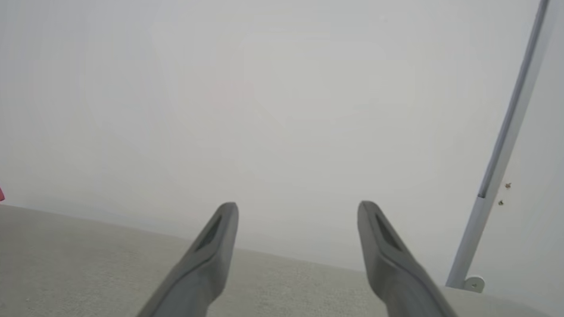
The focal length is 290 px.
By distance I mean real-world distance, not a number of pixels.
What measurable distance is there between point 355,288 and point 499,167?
0.390m

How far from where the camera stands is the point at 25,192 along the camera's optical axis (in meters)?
0.676

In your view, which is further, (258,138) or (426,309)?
(258,138)

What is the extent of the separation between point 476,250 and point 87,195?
850 millimetres

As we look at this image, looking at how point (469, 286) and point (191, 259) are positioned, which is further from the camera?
point (469, 286)

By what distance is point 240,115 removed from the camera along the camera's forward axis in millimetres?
554

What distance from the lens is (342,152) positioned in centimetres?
54.6

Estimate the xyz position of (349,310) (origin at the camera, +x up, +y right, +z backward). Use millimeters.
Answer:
(-184, 82, -353)

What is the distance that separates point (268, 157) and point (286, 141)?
4.7 centimetres

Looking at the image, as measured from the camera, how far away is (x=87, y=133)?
0.610 metres

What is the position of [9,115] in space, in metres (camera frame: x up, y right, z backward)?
(0.091, -0.579, -0.626)

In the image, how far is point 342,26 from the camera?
1.600 ft

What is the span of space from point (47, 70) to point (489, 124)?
833 mm

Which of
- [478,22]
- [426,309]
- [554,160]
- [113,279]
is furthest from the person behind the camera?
[554,160]

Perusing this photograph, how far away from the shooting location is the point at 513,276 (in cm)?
61.6

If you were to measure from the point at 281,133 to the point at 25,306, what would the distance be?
416mm

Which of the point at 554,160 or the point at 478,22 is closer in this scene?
the point at 478,22

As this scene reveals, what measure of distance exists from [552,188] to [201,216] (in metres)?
0.710

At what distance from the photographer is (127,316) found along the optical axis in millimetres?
309

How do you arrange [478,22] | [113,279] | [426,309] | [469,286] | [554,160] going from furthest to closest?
[469,286], [554,160], [478,22], [113,279], [426,309]

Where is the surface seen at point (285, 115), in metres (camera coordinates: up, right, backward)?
(0.079, 0.007, -0.542)

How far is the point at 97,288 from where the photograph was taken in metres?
0.344

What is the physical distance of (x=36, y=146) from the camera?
2.091 feet
